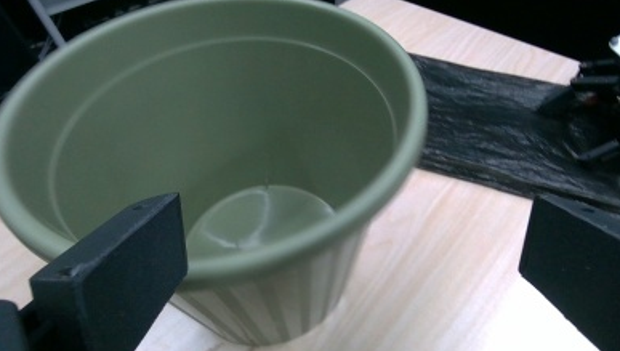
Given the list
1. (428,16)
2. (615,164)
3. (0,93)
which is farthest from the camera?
(0,93)

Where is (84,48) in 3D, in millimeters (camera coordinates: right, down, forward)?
(-139, -78, 218)

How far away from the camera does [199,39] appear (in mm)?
265

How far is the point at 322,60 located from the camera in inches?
10.37

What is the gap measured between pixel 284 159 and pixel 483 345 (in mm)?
238

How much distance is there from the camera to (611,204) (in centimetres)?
34.3

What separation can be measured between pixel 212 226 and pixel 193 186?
4.7 cm

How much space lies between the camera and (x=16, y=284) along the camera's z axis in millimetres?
333

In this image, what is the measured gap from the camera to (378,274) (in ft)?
1.06

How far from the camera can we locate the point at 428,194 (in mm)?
379

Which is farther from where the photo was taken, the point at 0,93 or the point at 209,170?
the point at 0,93

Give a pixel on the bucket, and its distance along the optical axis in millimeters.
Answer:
[221, 149], 324 millimeters

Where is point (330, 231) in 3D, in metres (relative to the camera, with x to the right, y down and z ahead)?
(0.008, 0.022, 0.134)

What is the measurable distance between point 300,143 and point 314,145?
0.048 feet

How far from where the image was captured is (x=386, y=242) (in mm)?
343

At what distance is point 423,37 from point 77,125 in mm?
536

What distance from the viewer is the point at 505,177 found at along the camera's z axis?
37.9cm

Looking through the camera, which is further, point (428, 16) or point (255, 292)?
point (428, 16)
